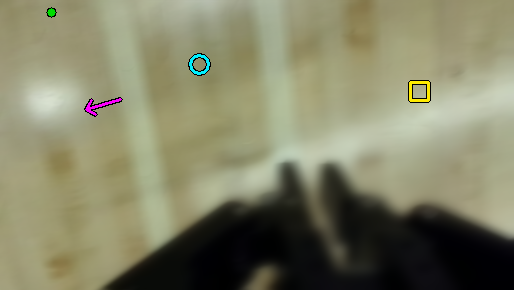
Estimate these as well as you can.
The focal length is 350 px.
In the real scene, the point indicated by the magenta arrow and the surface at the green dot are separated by eighty-seven millimetres, point to point.
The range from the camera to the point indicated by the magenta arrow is three hundred nineteen millimetres.
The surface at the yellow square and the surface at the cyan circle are two hundred six millimetres apart.
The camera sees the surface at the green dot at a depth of two hundred ninety-nine millimetres.
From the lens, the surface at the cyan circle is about three hundred sixteen millimetres away.
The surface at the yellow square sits three hundred thirty-one millimetres from the camera.
